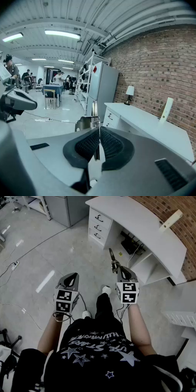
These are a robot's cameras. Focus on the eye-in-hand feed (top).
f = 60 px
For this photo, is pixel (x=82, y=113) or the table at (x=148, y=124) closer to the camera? the table at (x=148, y=124)
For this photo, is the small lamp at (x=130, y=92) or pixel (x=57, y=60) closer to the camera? the small lamp at (x=130, y=92)
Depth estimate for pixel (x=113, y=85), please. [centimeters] ~141.1 cm
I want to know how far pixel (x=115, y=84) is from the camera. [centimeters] ~143.9 cm
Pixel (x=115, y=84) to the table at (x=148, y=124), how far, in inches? ~46.0 in
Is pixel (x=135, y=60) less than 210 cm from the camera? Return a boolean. true
